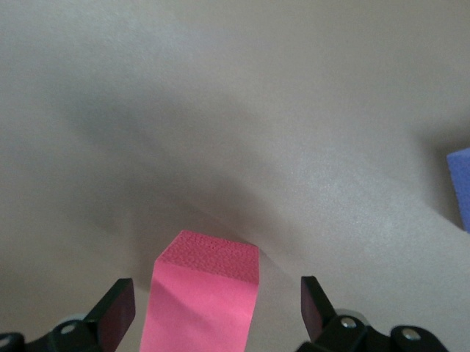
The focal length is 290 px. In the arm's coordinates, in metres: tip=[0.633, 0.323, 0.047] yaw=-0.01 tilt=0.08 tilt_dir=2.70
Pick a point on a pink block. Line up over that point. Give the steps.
Pink block: pixel (206, 276)
Where the gripper would land: (217, 280)
Error right in the image ≈ -0.005 m
Error up in the image ≈ 0.005 m
Image right, in the arm's axes = (cos(yaw), sin(yaw)) = (cos(-0.01), sin(-0.01)) = (1.000, -0.010)
Image up, in the arm's axes = (-sin(yaw), cos(yaw)) = (0.010, 1.000)
Move = error right × image right + error up × image up = -0.005 × (1.000, -0.010) + 0.005 × (0.010, 1.000) = (-0.005, 0.005) m
New position = tip + move = (0.633, 0.323) + (-0.005, 0.005) = (0.628, 0.328) m
Length of the move = √((-0.005)² + 0.005²) = 0.007 m
Lined up before moving (within 0.02 m)? 0.007 < 0.02, so yes
